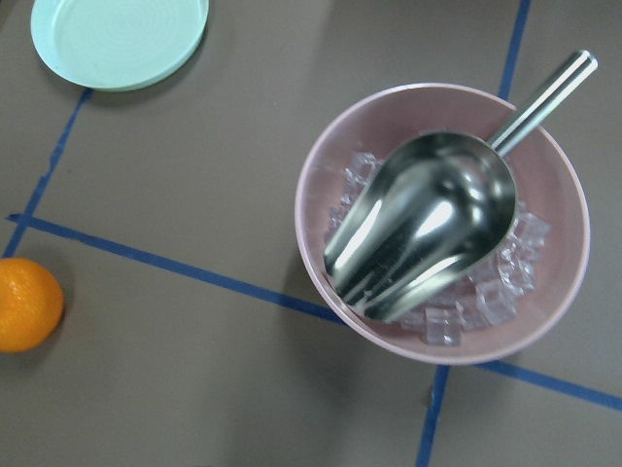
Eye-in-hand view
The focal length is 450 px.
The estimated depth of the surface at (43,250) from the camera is 16 in.
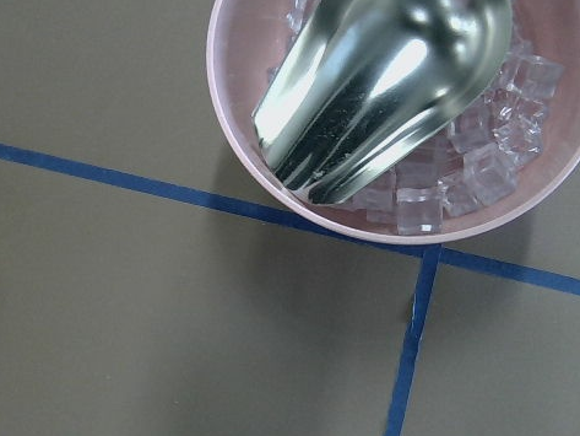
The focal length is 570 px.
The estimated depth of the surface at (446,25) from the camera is 12 in.
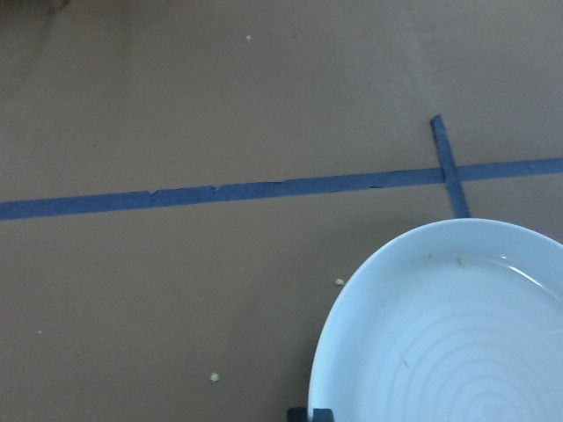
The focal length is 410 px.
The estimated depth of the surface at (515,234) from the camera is 8 in.
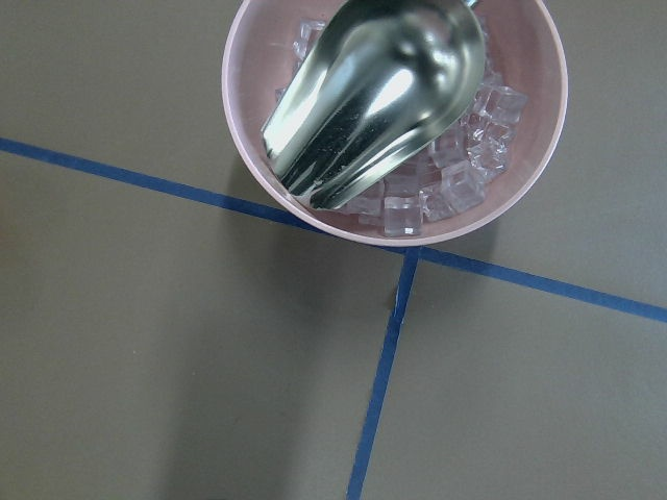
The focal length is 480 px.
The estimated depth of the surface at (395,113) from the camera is 12 in.
